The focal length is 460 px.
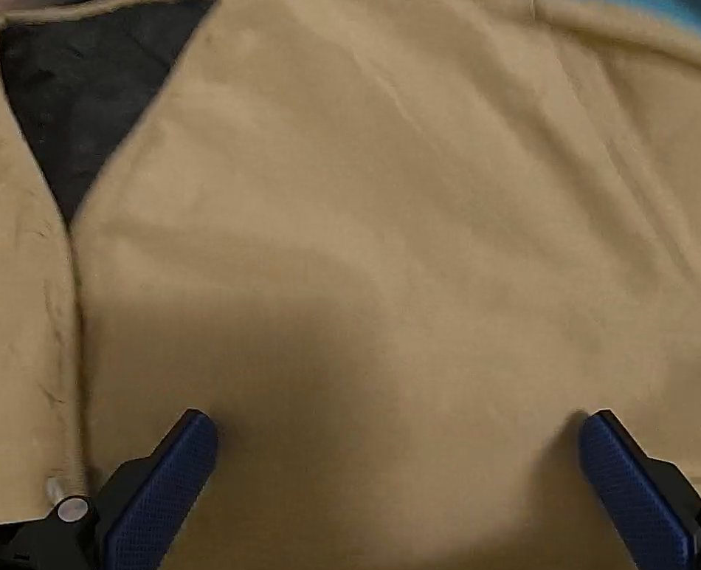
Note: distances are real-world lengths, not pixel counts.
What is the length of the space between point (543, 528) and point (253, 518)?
3.30 inches

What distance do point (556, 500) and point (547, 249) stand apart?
79 millimetres

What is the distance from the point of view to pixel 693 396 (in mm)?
109

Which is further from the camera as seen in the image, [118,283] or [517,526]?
[118,283]

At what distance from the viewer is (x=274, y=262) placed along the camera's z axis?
0.494ft

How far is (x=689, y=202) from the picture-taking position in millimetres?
127

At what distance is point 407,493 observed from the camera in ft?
0.379

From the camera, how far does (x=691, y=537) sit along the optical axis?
0.056 m

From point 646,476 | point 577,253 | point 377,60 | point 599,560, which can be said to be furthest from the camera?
point 377,60

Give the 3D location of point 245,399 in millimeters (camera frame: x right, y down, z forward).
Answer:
(-32, 34, 132)

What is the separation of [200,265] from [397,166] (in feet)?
0.253

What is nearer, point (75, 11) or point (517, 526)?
point (517, 526)

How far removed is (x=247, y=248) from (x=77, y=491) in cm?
10.4

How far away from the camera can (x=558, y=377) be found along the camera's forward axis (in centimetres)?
12.2

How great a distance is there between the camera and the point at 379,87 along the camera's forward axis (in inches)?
6.56

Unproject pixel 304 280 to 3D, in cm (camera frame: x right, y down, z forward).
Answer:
(-1.5, -0.1, 14.6)

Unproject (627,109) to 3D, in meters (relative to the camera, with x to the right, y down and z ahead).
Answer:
(0.105, -0.069, 0.143)

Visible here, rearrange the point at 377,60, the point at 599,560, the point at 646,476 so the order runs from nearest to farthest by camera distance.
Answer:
1. the point at 646,476
2. the point at 599,560
3. the point at 377,60

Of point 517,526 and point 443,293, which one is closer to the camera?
point 517,526

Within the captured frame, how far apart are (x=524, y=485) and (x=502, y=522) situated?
0.012 metres

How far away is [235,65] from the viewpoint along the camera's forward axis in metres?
0.183

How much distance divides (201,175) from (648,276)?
16.6cm

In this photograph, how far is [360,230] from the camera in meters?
0.151
